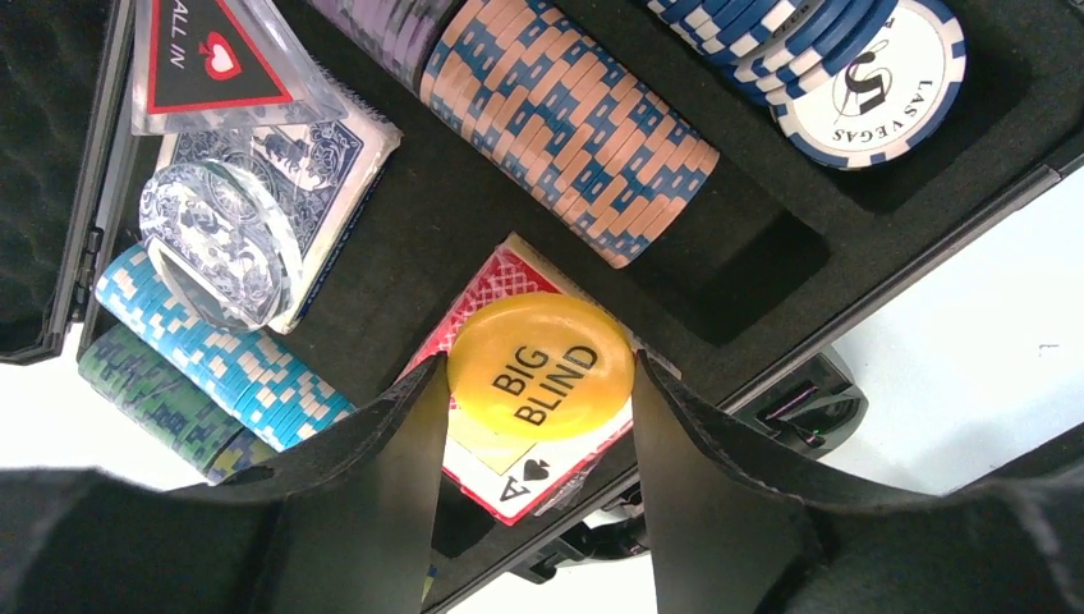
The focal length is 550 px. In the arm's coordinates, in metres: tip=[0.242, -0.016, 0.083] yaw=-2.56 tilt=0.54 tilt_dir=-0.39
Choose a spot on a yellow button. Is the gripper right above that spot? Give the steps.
Yellow button: pixel (541, 366)
Spot straight below the gripper: (540, 369)
Offset right in the picture: about 0.002 m
Offset up in the picture: about 0.005 m
Picture right, in the arm's axes = (cos(yaw), sin(yaw)) = (cos(-2.56), sin(-2.56)) = (-0.836, -0.549)
Picture up, in the arm's axes = (-sin(yaw), cos(yaw)) = (0.549, -0.836)
Move = offset right * picture right + offset up * picture up = 0.002 * (-0.836, -0.549) + 0.005 * (0.549, -0.836) = (0.001, -0.005) m
Goal = tip + move = (0.242, -0.016) + (0.001, -0.005) = (0.243, -0.021) m
Distance to move = sqrt(0.001^2 + (-0.005)^2) = 0.005 m
Lined up (within 0.02 m)? 0.005 < 0.02, so yes
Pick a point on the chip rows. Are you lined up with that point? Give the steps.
Chip rows: pixel (569, 141)
Spot straight below the gripper: (540, 369)
Offset right in the picture: about 0.006 m
Offset up in the picture: about 0.060 m
Picture right, in the arm's axes = (cos(yaw), sin(yaw)) = (cos(-2.56), sin(-2.56)) = (-0.836, -0.549)
Picture up, in the arm's axes = (-sin(yaw), cos(yaw)) = (0.549, -0.836)
Move = offset right * picture right + offset up * picture up = 0.006 * (-0.836, -0.549) + 0.060 * (0.549, -0.836) = (0.028, -0.053) m
Goal = tip + move = (0.242, -0.016) + (0.028, -0.053) = (0.270, -0.069) m
Distance to move = sqrt(0.028^2 + (-0.053)^2) = 0.060 m
Lined up (within 0.02 m)? 0.060 >= 0.02, so no
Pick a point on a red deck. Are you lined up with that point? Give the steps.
Red deck: pixel (537, 473)
Spot straight below the gripper: (540, 369)
Offset right in the picture: about -0.006 m
Offset up in the picture: about -0.051 m
Picture right, in the arm's axes = (cos(yaw), sin(yaw)) = (cos(-2.56), sin(-2.56)) = (-0.836, -0.549)
Picture up, in the arm's axes = (-sin(yaw), cos(yaw)) = (0.549, -0.836)
Move = offset right * picture right + offset up * picture up = -0.006 * (-0.836, -0.549) + (-0.051) * (0.549, -0.836) = (-0.023, 0.046) m
Goal = tip + move = (0.242, -0.016) + (-0.023, 0.046) = (0.219, 0.030) m
Distance to move = sqrt((-0.023)^2 + 0.046^2) = 0.051 m
Lined up (within 0.02 m)? 0.051 >= 0.02, so no
